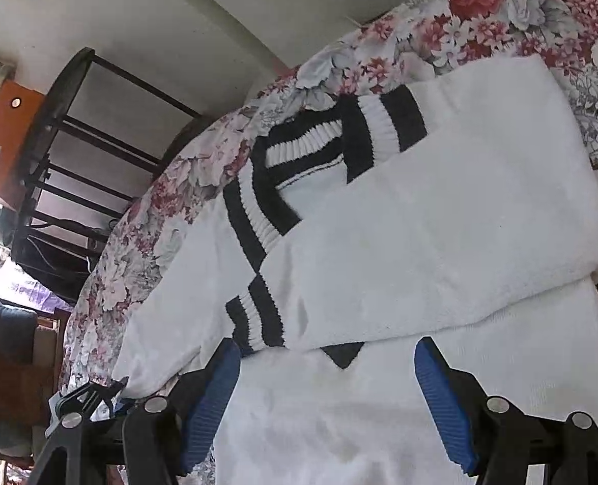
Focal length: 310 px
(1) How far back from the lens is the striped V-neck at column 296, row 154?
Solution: Roughly 289 mm from the viewpoint.
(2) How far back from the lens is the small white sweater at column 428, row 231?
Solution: Roughly 190 mm from the viewpoint.
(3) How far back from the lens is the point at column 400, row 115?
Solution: Roughly 222 mm from the viewpoint.
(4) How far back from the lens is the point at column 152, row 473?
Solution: Roughly 50 mm from the viewpoint.
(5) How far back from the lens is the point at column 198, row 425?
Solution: Roughly 75 mm from the viewpoint.
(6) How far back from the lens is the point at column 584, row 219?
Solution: Roughly 118 mm from the viewpoint.
